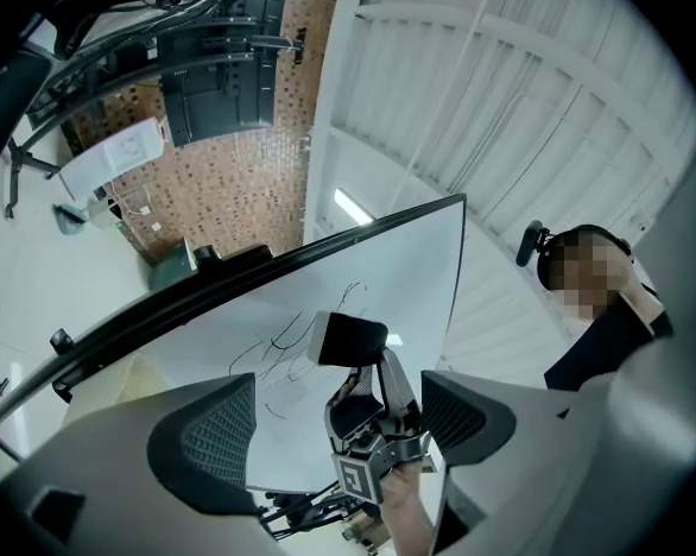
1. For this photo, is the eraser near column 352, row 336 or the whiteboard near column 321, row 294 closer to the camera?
Depth-wise, of the eraser near column 352, row 336 and the whiteboard near column 321, row 294, the nearer is the eraser.
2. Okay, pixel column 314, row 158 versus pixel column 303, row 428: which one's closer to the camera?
Of pixel column 314, row 158 and pixel column 303, row 428, the shallower in depth is pixel column 303, row 428.
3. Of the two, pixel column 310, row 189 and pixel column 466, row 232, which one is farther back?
Of pixel column 310, row 189 and pixel column 466, row 232, the more distant from the viewpoint is pixel column 310, row 189.
